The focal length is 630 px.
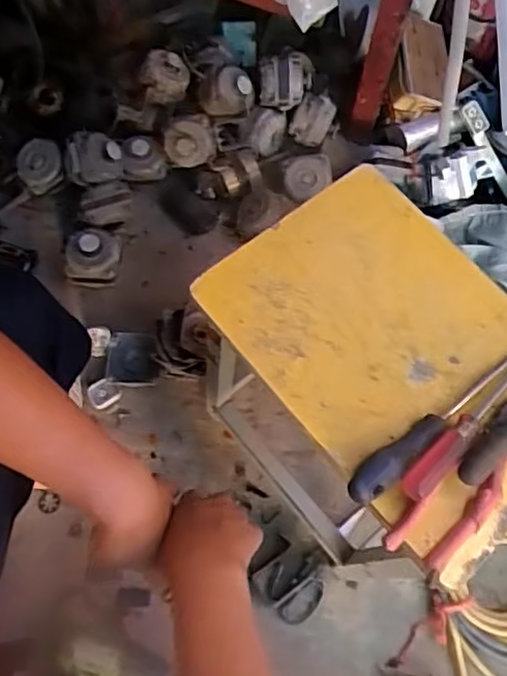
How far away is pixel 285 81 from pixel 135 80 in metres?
0.246

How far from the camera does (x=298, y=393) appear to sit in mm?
544

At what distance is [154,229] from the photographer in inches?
42.07

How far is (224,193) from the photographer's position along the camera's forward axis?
1.048 metres

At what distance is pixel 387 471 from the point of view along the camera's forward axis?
499mm

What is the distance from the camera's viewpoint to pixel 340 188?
1.998 ft

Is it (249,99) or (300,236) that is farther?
(249,99)

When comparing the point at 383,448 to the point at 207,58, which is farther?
the point at 207,58

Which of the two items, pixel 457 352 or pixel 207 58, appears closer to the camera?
pixel 457 352

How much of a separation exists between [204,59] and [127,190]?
10.09 inches

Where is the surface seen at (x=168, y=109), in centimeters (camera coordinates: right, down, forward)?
(-14.2, -38.2, 103.2)

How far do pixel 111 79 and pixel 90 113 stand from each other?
0.218 ft

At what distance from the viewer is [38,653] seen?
2.602 ft

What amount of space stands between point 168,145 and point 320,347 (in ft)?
1.975

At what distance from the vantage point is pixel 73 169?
982mm

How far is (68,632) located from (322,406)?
1.652 ft

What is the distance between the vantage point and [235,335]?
1.821ft

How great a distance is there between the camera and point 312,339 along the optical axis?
0.563m

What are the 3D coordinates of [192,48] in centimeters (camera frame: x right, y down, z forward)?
(-10.1, -48.4, 102.3)

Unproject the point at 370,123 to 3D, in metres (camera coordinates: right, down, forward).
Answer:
(0.202, -0.370, 1.054)

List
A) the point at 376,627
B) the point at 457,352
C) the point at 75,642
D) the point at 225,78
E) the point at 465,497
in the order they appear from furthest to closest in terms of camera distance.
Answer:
the point at 225,78
the point at 376,627
the point at 75,642
the point at 457,352
the point at 465,497

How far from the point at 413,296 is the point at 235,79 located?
59.7 centimetres

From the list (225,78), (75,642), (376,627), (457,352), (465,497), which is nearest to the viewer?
(465,497)
